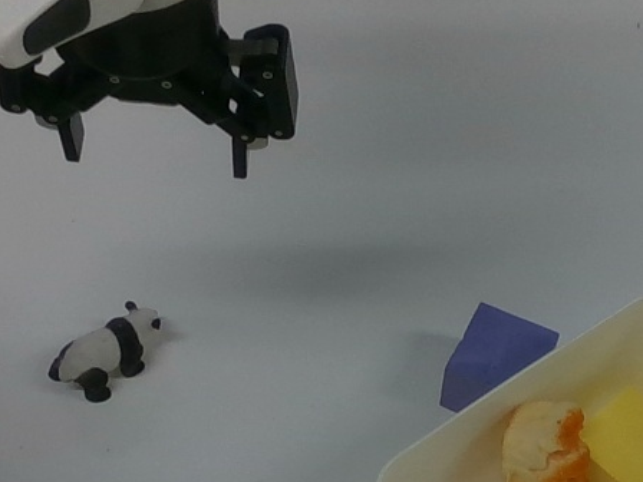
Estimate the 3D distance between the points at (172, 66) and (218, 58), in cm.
3.6
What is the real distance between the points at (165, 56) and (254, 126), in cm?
9.6
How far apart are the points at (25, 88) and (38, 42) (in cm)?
13.5
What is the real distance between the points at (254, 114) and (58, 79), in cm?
10.5
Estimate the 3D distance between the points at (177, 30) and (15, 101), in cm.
12.8
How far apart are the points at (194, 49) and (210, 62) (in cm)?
2.7
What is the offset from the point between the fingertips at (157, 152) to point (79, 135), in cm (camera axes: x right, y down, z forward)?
-4.3, -0.9, -0.4
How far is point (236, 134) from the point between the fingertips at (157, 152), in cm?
6.5
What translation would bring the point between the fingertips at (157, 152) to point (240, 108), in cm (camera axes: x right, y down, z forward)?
5.0, -1.5, -4.1
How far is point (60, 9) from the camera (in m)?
0.515
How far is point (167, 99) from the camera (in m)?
0.638
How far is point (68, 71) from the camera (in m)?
0.660
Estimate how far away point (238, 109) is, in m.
0.676
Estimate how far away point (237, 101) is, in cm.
67.9
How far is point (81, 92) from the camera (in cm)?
64.1
